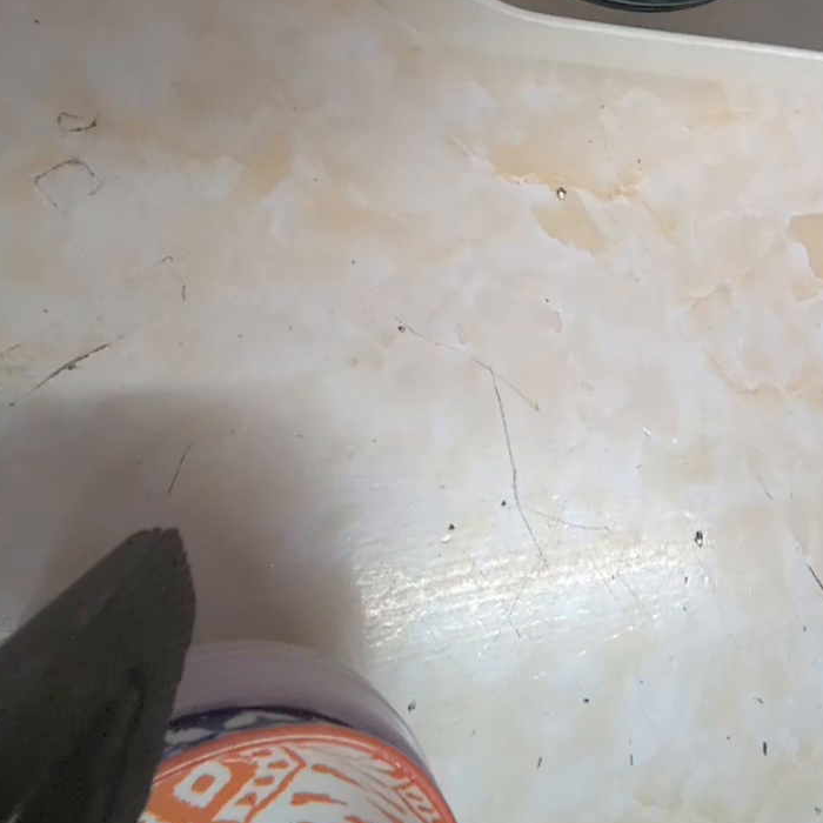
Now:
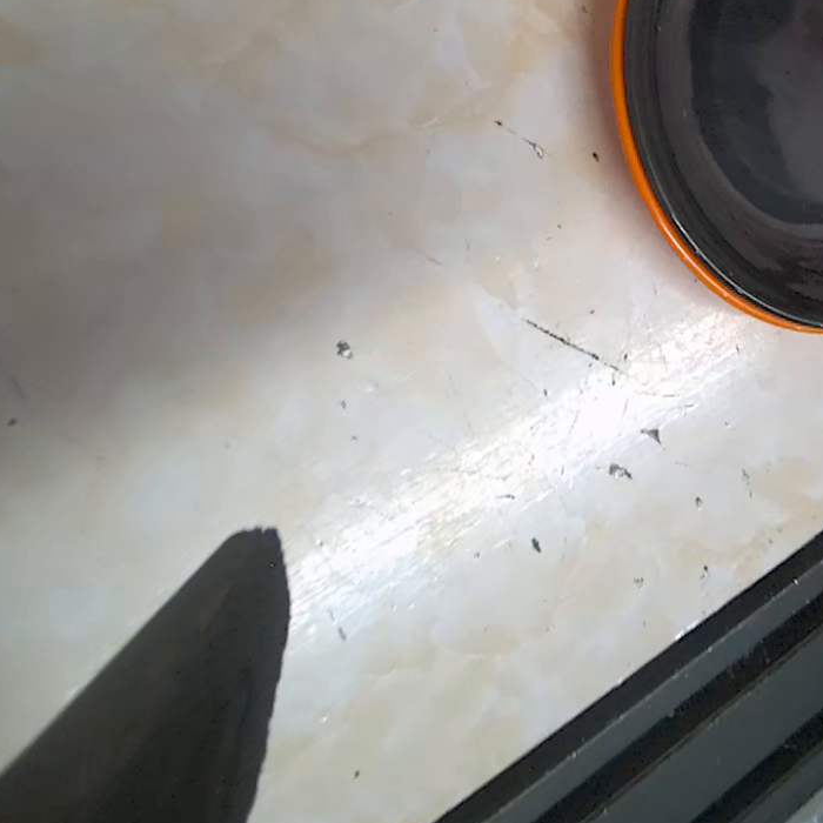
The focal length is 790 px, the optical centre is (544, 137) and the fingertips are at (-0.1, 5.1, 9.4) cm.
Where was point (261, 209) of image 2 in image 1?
[685, 413]
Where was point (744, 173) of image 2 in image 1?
out of view
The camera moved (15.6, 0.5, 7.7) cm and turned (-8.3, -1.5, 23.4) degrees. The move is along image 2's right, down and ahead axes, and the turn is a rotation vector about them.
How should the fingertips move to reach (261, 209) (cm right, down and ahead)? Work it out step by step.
In image 1: (685, 413)
Lens distortion: small
With the camera's turn undone = (685, 413) rotated by (8.3, 1.5, -23.4) degrees = (774, 215)
Parallax in x = 774 - 261 = 513 px
Pixels from centre = 774 - 544 = 230 px
Depth = (focal length * move right - pixels from centre * move ahead) / parallax = (790 * 15.6 - 230 * 7.7) / 513 = (12324 - 1771) / 513 = 10553 / 513 = 20.6 cm
Right of the camera = (x - centre x) * depth / focal length = (261 - 544) * 20.6 / 790 = -7.4 cm
Down from the camera = (y - centre y) * depth / focal length = (209 - 137) * 20.6 / 790 = 1.9 cm
Offset = (right, down, depth) - fingertips = (-7.4, 1.9, 20.6) - (-0.1, 5.1, 9.4) = (-7.3, -3.2, 11.2) cm
Between the fingers? no
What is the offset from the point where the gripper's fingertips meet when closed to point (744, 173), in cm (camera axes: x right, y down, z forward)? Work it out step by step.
In image 1: out of view, so can't triangulate
Estimated depth ≈ 25.3 cm
Right of the camera = (x - centre x) * depth / focal length = (744 - 544) * 25.3 / 790 = 6.4 cm
Down from the camera = (y - centre y) * depth / focal length = (173 - 137) * 25.3 / 790 = 1.2 cm
Offset = (right, down, depth) - fingertips = (6.4, 1.2, 25.3) - (-0.1, 5.1, 9.4) = (6.5, -3.9, 15.9) cm
Between the fingers? no
